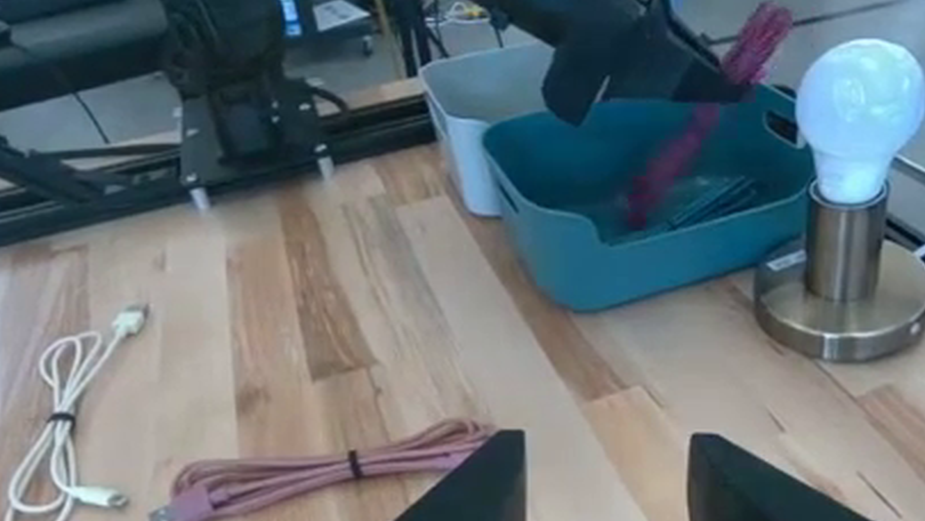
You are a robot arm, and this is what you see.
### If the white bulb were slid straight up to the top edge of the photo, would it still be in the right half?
yes

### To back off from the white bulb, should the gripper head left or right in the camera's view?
left

